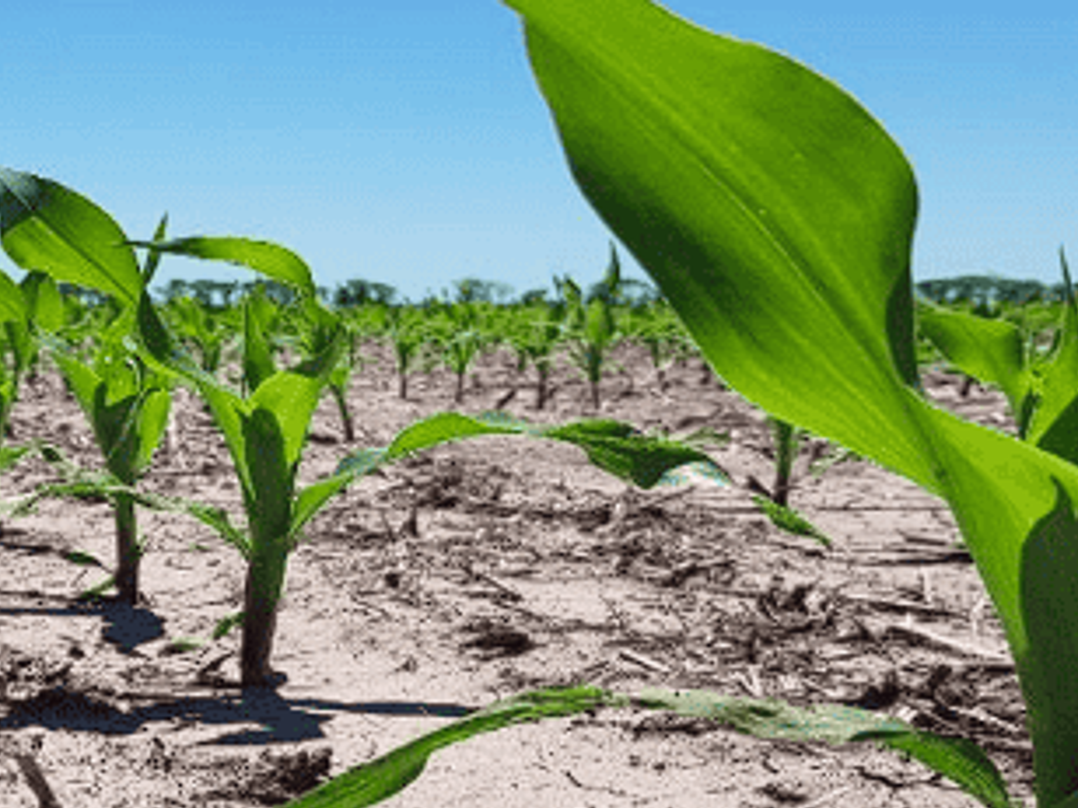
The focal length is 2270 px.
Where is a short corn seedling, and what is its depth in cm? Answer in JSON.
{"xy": [250, 397], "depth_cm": 88.4}
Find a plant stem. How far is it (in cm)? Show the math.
Position in the image: (260, 610)
Edges: (253, 683), (267, 543)
Apparent span = sqrt((267 - 253)**2 + (683 - 543)**2) = 141 px
Real span ~ 5.6 cm
Depth = focal length * real span / apparent span = 2270 * 5.6 / 141 = 90.2 cm
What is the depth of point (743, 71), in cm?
48.5
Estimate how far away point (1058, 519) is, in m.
0.52
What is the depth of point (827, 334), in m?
0.51
